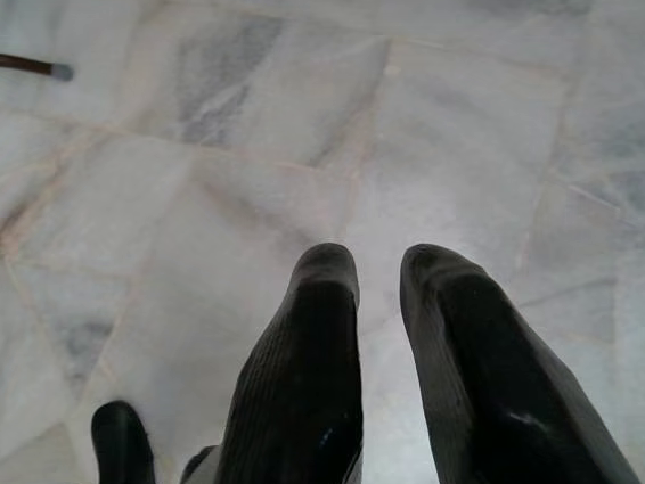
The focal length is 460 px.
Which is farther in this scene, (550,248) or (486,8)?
(486,8)

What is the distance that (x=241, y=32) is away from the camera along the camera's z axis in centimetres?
79.0

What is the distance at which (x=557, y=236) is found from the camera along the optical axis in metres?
0.663

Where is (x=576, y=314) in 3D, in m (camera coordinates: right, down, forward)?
(0.350, 0.100, 0.641)

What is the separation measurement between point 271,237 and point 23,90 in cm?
55.5

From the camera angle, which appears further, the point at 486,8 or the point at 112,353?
the point at 486,8

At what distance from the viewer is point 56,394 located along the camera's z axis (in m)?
0.671

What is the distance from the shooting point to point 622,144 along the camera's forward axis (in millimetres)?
687

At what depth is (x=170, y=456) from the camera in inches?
25.20

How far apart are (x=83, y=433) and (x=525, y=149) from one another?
773 millimetres

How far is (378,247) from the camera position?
673mm

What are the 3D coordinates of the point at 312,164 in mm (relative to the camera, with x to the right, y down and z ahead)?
(-15, -120, 709)

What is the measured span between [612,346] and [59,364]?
789mm

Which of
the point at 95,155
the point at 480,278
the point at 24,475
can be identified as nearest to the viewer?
the point at 480,278

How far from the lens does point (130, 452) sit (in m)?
0.608

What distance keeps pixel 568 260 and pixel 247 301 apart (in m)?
0.461

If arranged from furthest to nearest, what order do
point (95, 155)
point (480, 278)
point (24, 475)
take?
point (95, 155)
point (24, 475)
point (480, 278)

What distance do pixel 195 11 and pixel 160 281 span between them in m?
0.495

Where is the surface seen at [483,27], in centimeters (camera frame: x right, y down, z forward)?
(27.3, -36.3, 77.0)

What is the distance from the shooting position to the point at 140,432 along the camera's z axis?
0.641 m

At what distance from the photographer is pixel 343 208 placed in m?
0.689

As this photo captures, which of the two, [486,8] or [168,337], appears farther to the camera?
[486,8]

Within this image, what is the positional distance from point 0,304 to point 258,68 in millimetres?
562
